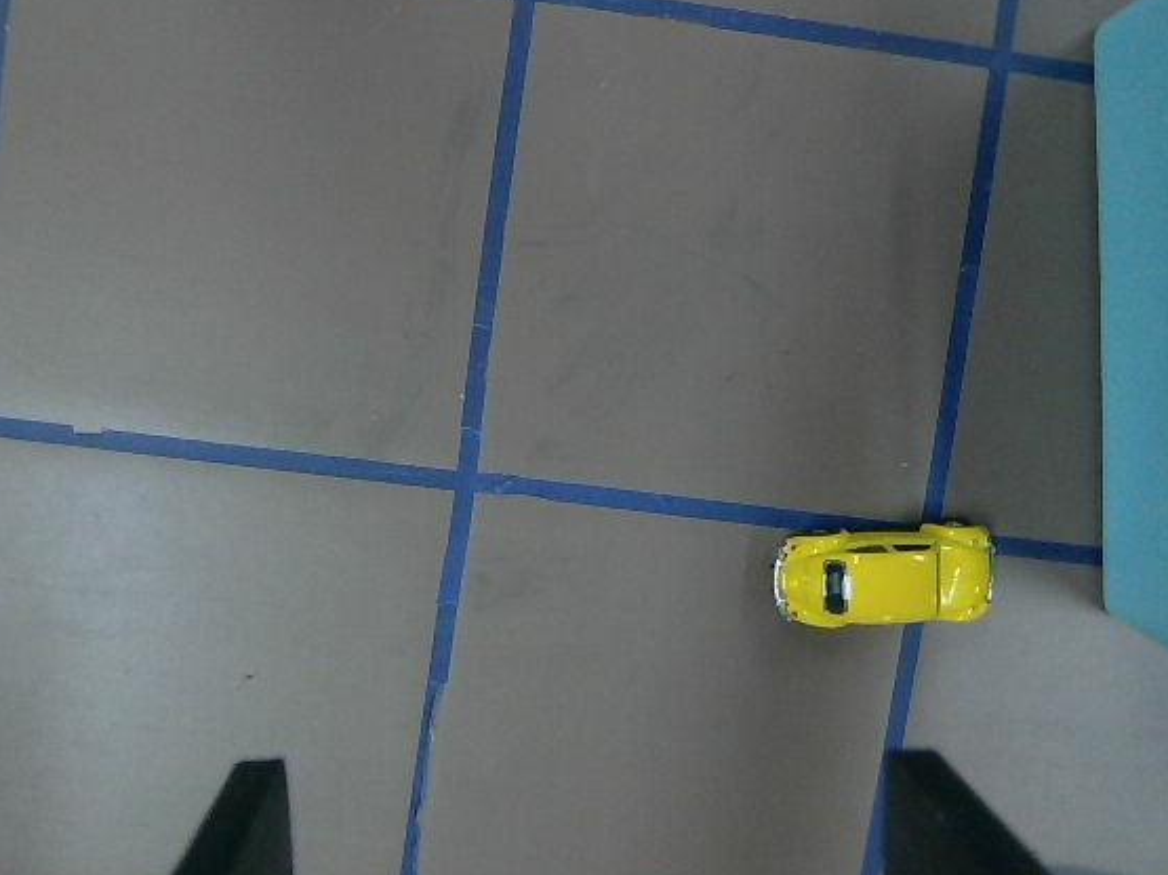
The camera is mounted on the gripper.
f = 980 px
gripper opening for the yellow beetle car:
4.4 centimetres
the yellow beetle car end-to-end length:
10.2 centimetres
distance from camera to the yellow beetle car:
46.4 centimetres
